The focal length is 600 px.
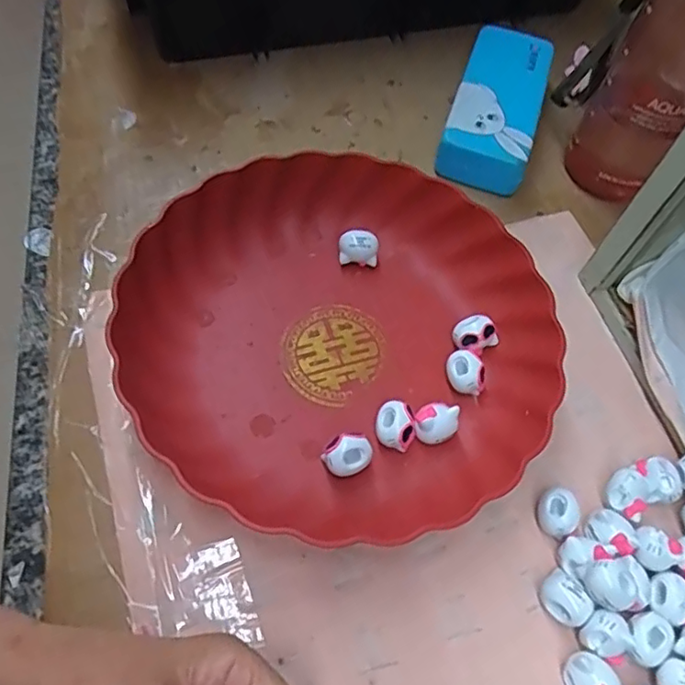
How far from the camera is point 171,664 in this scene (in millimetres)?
234

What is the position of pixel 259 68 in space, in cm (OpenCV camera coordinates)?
(-7.3, -24.2, 53.0)

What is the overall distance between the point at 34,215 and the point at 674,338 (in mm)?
437

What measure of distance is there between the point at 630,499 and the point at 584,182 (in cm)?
26.6

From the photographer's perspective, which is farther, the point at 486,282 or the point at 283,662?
the point at 486,282

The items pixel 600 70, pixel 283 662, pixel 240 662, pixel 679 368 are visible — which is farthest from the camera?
pixel 600 70

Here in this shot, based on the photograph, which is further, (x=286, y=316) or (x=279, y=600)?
(x=286, y=316)

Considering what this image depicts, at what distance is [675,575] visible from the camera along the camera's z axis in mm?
311

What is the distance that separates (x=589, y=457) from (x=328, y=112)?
34.1 cm

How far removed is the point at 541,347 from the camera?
1.143ft

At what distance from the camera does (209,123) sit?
481 mm

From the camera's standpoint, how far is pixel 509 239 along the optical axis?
1.249ft

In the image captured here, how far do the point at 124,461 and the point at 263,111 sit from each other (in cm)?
31.3

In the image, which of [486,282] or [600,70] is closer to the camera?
[486,282]

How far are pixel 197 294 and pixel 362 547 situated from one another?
0.590 ft

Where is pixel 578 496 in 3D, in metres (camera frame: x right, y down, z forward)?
(0.136, 0.089, 0.346)

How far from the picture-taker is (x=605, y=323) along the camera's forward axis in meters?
0.407

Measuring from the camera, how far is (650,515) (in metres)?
0.347

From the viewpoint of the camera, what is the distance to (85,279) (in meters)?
0.383

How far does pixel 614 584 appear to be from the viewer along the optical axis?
290mm

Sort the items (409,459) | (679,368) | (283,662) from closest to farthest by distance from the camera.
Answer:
(283,662), (409,459), (679,368)

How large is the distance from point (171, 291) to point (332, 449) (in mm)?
137

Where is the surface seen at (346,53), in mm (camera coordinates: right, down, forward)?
(4, -270, 562)
